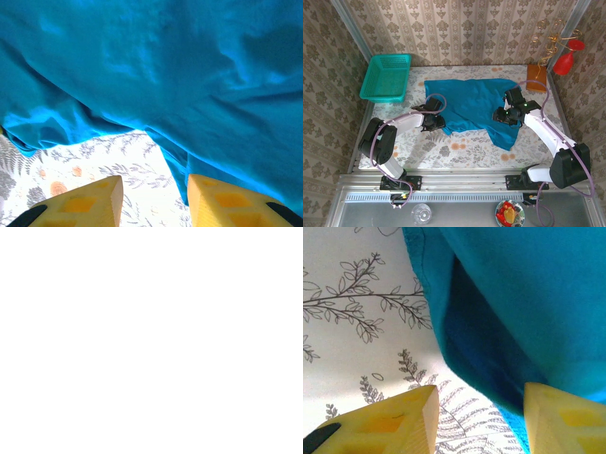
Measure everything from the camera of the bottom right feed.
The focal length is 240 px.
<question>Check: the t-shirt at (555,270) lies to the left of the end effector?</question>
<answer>no</answer>
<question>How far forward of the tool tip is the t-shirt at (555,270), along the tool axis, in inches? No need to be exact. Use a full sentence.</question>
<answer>Along the tool axis, the t-shirt at (555,270) sits beyond the tool tip by 1 in.</answer>
